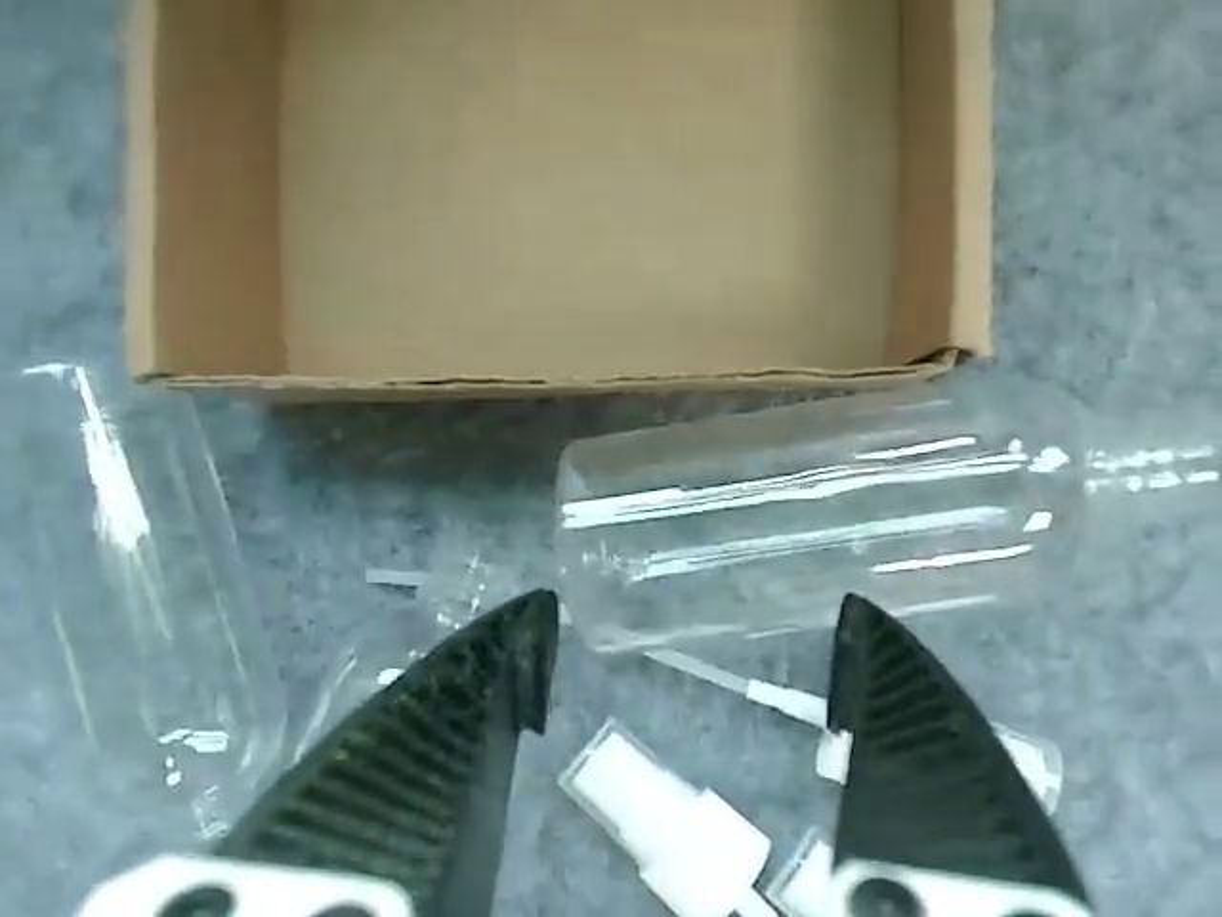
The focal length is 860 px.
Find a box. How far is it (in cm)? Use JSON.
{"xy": [573, 170], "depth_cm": 19.4}
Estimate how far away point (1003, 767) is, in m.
0.09
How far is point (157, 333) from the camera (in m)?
0.16
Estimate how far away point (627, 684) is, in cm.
18.9
